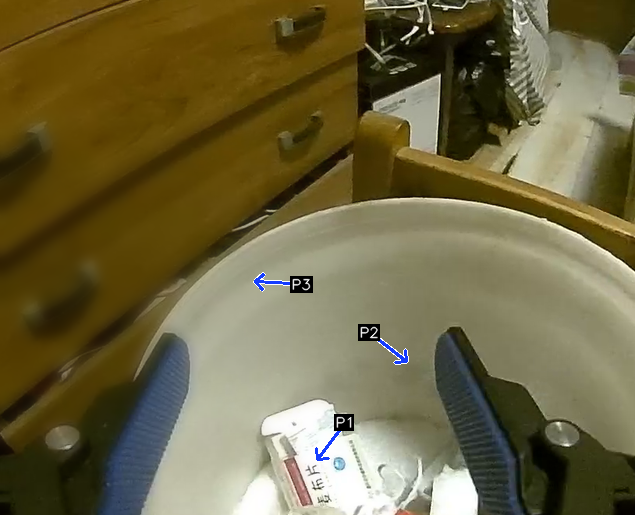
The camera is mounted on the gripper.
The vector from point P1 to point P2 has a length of 0.09 m.
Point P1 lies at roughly 0.29 m from the camera.
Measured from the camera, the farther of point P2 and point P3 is point P2.
